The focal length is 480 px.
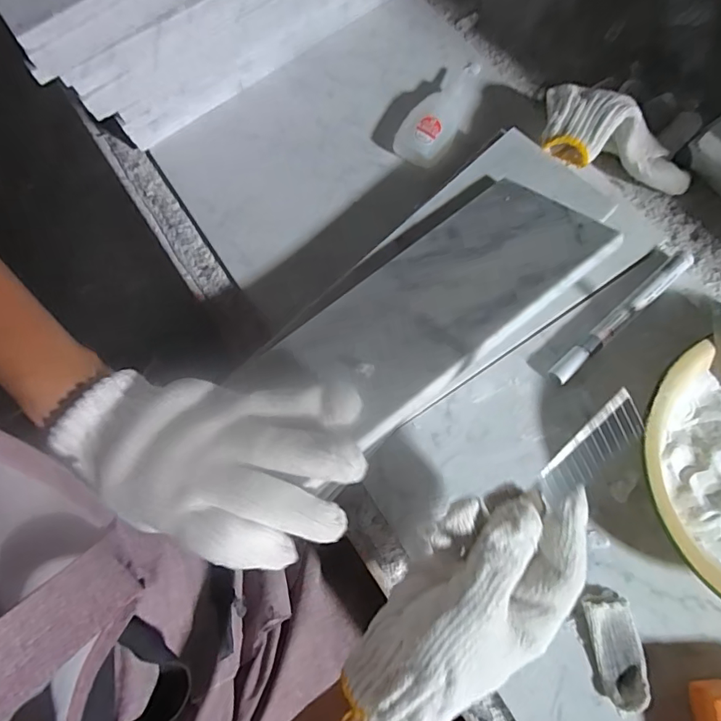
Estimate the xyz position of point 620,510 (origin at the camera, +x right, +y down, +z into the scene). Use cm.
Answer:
(18.1, 10.5, 33.0)

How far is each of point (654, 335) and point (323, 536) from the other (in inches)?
11.48

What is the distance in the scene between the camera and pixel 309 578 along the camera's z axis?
0.414m

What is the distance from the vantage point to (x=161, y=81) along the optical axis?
419mm

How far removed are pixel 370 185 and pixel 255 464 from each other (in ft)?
0.905

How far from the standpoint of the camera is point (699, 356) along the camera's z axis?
314 millimetres

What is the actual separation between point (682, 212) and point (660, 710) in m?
0.376

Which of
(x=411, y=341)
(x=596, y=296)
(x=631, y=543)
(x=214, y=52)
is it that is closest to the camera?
(x=411, y=341)

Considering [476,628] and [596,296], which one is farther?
[596,296]

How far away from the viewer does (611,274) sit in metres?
0.383

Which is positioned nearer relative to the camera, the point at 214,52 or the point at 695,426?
the point at 695,426

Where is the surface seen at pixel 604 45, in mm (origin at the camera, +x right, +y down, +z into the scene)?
(235, -302, 464)

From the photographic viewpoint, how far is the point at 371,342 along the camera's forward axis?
0.994 feet

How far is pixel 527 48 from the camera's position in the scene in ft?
1.559

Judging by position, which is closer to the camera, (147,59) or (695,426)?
(695,426)

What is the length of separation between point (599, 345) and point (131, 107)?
1.414 ft

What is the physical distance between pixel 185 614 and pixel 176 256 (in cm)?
29.1

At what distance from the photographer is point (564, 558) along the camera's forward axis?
9.51 inches

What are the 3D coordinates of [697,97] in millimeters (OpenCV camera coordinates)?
(317, -247, 453)

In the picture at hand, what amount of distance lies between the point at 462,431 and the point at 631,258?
197mm

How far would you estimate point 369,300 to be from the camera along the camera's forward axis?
1.077 ft

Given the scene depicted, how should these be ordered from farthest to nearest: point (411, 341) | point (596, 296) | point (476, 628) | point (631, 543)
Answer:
1. point (596, 296)
2. point (631, 543)
3. point (411, 341)
4. point (476, 628)

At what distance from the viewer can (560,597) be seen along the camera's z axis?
243mm
